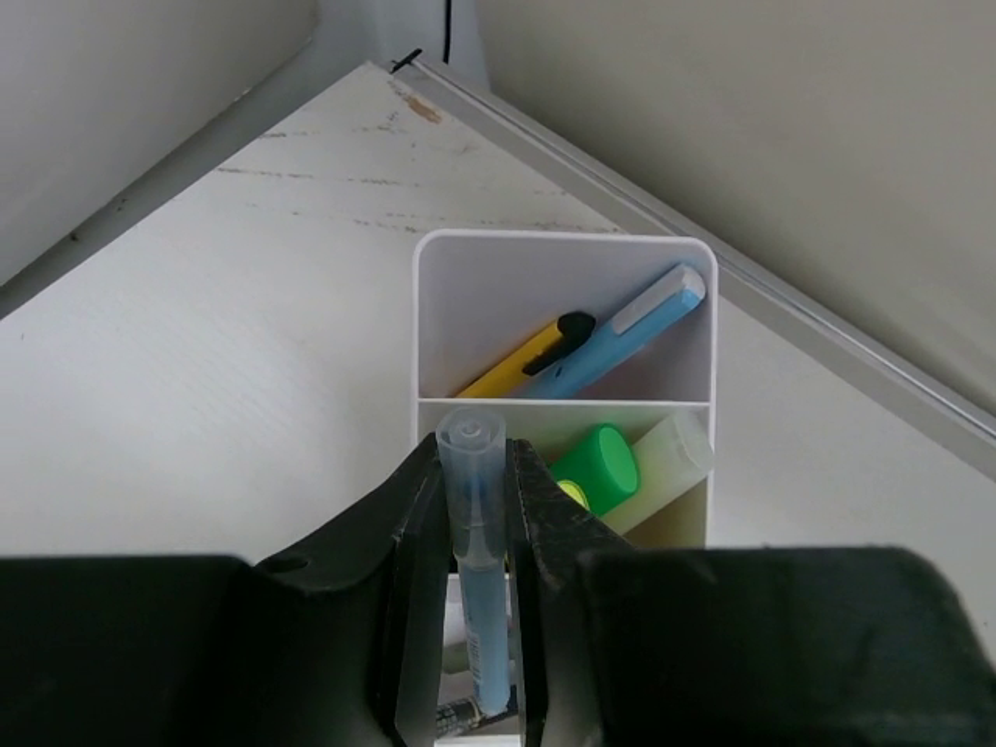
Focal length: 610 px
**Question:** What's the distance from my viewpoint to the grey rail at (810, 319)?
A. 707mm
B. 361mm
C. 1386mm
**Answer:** B. 361mm

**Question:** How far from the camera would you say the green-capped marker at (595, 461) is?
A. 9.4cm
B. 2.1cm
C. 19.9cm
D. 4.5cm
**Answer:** C. 19.9cm

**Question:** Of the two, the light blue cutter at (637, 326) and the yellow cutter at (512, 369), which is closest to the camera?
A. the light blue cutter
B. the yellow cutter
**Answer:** A. the light blue cutter

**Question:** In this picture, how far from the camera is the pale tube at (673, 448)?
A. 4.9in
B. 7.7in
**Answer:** B. 7.7in

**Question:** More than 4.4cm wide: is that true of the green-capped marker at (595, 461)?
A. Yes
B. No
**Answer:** B. No

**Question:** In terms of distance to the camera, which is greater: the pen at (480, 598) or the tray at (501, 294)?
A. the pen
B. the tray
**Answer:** B. the tray

